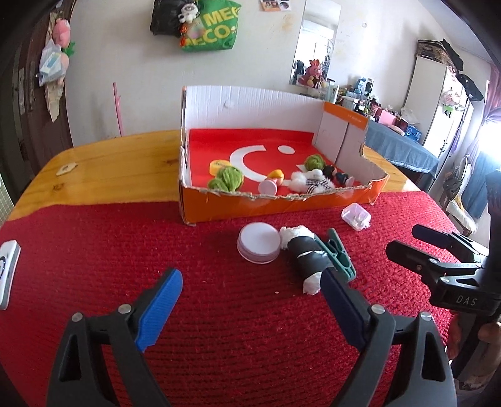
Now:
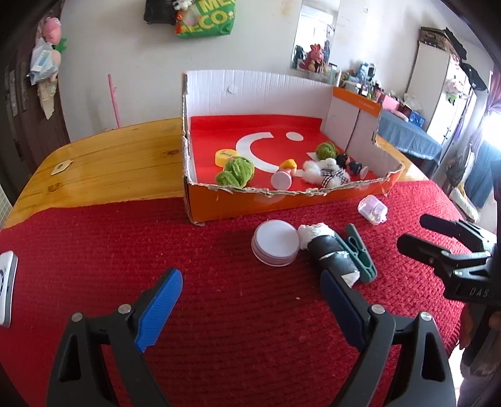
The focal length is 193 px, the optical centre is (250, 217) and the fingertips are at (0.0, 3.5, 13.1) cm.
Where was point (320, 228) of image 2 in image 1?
[299, 229]
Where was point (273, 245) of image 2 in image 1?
[255, 244]
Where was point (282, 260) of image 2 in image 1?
[264, 257]
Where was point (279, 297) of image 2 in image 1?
[259, 291]
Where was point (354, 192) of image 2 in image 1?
[337, 200]
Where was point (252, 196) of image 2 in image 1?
[238, 200]
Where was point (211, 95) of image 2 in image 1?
[209, 109]
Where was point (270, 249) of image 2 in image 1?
[252, 248]
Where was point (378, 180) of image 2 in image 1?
[359, 187]
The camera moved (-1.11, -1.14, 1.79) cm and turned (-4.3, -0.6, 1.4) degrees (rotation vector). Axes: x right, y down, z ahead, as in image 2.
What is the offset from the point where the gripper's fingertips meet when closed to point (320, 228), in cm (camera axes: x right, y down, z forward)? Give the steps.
Match in image 1: (299, 229)
Lens distortion: too large to triangulate
Depth by eye: about 14.7 cm
Right of the camera: about 5.6 cm
Down from the camera: about 0.9 cm
Offset = (right, down, depth) - fingertips = (5.6, 0.9, 14.7) - (0.0, 3.5, 13.1) = (5.6, -2.6, 1.6) cm
Would the fingertips close on that exact spot? no
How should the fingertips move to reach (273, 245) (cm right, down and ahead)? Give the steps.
Match in image 1: (255, 244)
Lens distortion: small
With the camera's turn undone = (255, 244) rotated by (4.3, 0.6, -1.4) degrees = (257, 229)
Shift in x = 257 - 273 = -16 px
Pixels from centre = 257 - 250 = 7 px
Depth = (focal length * move right - pixels from centre * move ahead) / shift = (193 * (-1.11) - 7 * 1.79) / (-16) = (-214.23 - 12.53) / (-16) = -226.76 / (-16) = 14.2 cm
Right of the camera = (x - centre x) * depth / focal length = (273 - 250) * 14.2 / 193 = 1.7 cm
Down from the camera = (y - centre y) * depth / focal length = (245 - 217) * 14.2 / 193 = 2.1 cm
Offset = (right, down, depth) - fingertips = (1.7, 2.1, 14.2) - (0.0, 3.5, 13.1) = (1.7, -1.4, 1.1) cm
Would the fingertips close on that exact spot? maybe
